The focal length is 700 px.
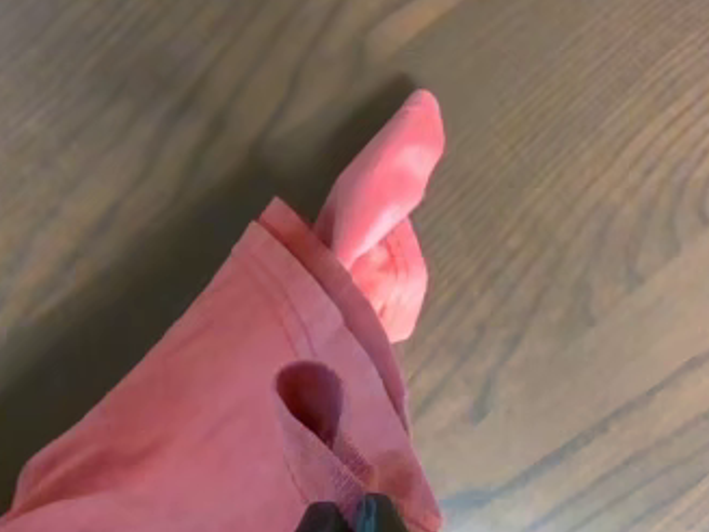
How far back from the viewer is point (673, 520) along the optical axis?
35.3 centimetres

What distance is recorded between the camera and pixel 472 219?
37.0 centimetres

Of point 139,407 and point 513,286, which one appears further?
point 513,286

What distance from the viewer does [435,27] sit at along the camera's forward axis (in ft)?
1.263

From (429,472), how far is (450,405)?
35mm

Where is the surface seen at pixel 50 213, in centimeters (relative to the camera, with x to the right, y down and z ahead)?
(-15.5, -2.7, 35.7)

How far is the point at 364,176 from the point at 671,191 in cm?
16.9

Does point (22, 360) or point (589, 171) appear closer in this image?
point (22, 360)

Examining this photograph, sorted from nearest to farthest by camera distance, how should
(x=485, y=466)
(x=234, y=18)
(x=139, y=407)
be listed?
(x=139, y=407) → (x=485, y=466) → (x=234, y=18)

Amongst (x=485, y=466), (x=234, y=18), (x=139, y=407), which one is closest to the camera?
(x=139, y=407)

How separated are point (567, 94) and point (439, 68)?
0.070m

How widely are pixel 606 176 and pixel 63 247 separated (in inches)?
11.25

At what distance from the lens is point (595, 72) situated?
38.7 cm

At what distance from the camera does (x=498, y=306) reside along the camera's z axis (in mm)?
364

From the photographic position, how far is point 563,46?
38.8 cm

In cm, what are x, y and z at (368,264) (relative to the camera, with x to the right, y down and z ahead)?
(0.7, 0.0, 34.3)

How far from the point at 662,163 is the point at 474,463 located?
0.190 meters

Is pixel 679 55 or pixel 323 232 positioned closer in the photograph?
pixel 323 232

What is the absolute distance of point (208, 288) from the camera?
344 millimetres

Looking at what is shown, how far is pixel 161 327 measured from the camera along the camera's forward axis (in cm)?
35.2

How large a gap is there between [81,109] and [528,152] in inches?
9.30

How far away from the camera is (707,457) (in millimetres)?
359

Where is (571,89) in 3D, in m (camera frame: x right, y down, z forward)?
(0.117, -0.095, 0.384)
